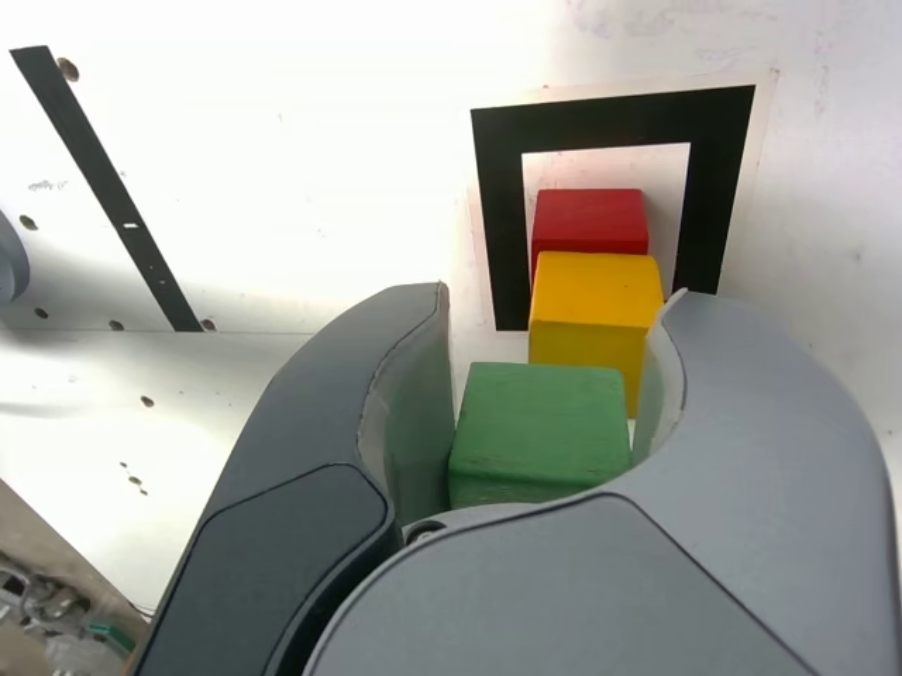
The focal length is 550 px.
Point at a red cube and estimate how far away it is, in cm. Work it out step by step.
Pixel: (581, 221)
Edges: (533, 232), (647, 232)
Apparent span = 647 − 533 = 114 px
Physical span ≈ 3.9 cm
Distance = focal length × physical span / apparent span = 550 × 3.9 / 114 = 18.8 cm
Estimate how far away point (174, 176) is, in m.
0.25
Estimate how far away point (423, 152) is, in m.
0.22
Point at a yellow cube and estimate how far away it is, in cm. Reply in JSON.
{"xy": [596, 302], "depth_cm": 16.7}
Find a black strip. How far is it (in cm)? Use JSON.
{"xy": [35, 62], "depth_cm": 22.9}
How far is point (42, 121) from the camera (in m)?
0.25
